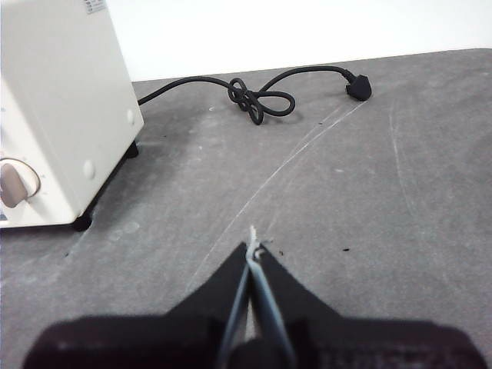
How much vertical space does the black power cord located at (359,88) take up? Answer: ~38 millimeters
